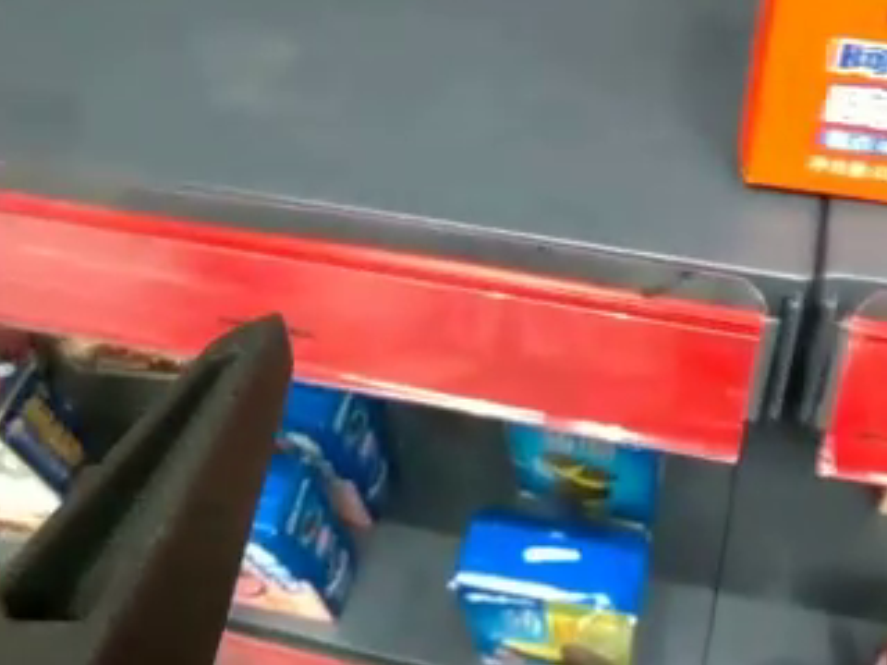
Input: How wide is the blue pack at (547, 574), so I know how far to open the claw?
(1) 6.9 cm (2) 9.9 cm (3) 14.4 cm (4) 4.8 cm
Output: (2)
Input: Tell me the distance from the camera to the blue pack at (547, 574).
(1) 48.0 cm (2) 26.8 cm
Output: (1)
